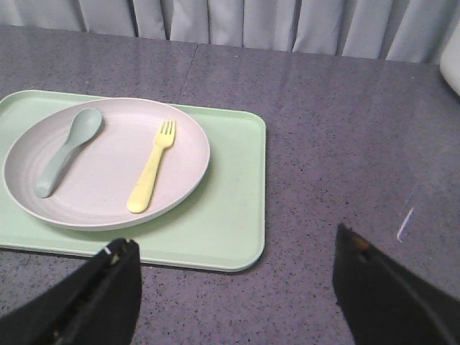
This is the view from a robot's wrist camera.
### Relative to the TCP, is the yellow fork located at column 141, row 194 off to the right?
no

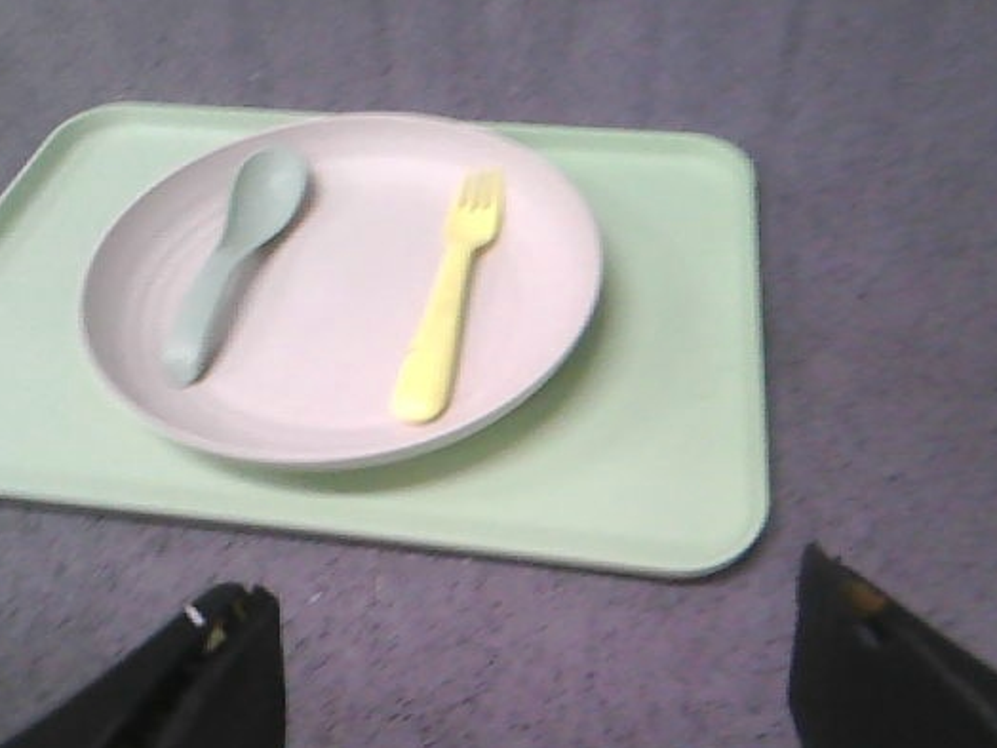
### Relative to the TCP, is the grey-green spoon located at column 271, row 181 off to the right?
no

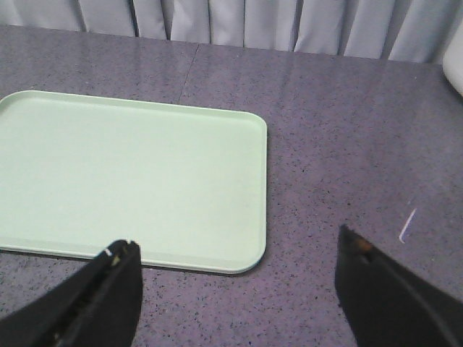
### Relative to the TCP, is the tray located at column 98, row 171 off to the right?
no

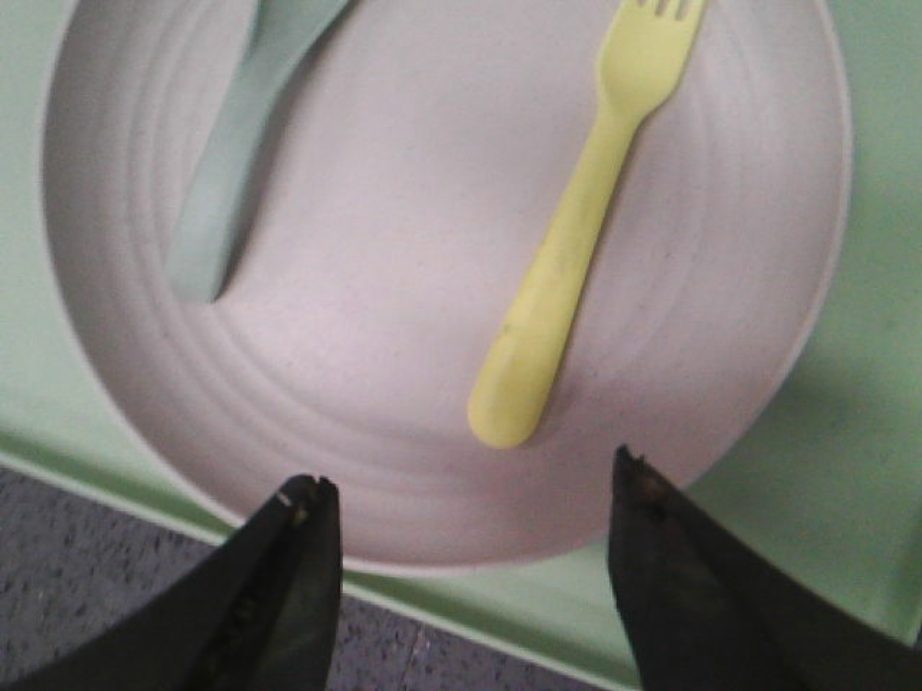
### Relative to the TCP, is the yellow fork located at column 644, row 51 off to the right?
yes

